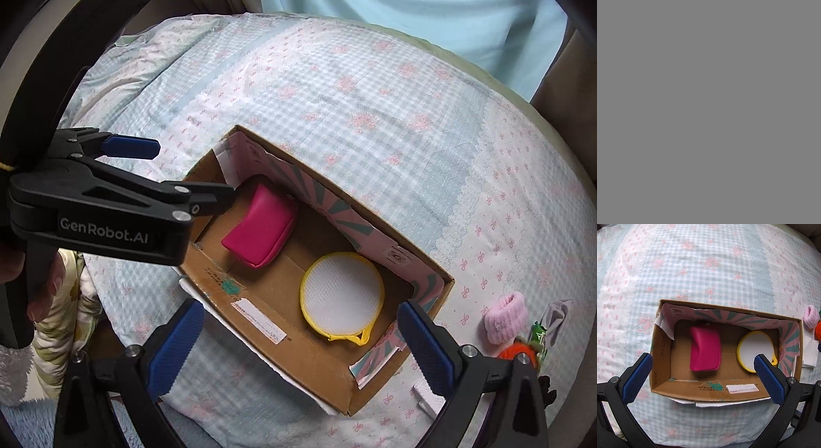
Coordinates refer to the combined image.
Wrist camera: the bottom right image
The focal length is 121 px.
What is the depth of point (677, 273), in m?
0.334
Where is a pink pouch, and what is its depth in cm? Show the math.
Position in the image: (705, 348)
Edges: (705, 324), (705, 371)
Size in the image = 371 - 324 = 47 px
True size ≈ 10.4 cm
Depth = focal length × true size / size in the image = 121 × 10.4 / 47 = 26.8 cm
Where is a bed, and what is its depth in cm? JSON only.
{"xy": [684, 259], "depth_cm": 34.5}
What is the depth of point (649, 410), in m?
0.248
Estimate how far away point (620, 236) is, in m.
0.375
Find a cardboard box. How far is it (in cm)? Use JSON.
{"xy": [710, 394], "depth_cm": 19.6}
